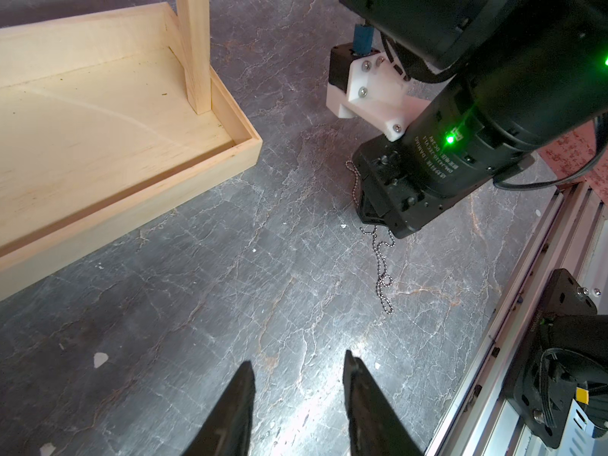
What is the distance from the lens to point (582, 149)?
1.442 feet

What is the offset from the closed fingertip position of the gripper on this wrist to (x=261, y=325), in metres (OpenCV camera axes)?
(-0.034, 0.026, 0.116)

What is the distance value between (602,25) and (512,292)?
0.31 m

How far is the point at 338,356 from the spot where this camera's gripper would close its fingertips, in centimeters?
14.6

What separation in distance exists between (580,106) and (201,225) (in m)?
0.23

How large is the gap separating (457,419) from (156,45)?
447 millimetres

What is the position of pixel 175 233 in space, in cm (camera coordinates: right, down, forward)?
(-10.6, 0.5, 21.0)

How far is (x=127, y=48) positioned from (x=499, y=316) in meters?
0.47

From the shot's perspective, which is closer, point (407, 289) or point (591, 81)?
point (591, 81)

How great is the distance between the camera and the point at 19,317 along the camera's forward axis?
0.538 ft

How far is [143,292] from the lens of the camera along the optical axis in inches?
7.52

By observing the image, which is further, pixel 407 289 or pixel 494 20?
pixel 407 289

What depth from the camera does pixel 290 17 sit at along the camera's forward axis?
0.33m

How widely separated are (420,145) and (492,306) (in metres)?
0.24

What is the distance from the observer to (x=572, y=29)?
9.6 cm

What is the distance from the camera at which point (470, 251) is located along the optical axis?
31.8 centimetres

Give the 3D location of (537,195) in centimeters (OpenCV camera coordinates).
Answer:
(36.1, -4.7, 40.0)

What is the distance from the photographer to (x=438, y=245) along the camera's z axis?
0.994 feet

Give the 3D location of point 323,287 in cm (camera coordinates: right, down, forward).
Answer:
(1.8, 5.2, 24.0)

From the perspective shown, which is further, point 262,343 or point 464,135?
point 262,343

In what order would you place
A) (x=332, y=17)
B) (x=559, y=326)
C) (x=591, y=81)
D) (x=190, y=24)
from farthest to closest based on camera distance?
(x=332, y=17) → (x=559, y=326) → (x=190, y=24) → (x=591, y=81)

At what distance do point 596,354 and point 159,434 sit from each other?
38.2 cm

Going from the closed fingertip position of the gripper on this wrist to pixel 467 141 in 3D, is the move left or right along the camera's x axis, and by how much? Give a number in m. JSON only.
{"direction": "right", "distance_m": 0.089}

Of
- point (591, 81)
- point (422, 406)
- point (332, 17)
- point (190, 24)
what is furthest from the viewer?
point (332, 17)

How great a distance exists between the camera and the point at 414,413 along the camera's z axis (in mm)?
235

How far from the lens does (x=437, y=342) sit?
0.27m

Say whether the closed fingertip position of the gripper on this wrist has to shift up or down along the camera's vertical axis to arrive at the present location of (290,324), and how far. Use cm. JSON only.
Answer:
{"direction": "down", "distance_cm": 2.8}
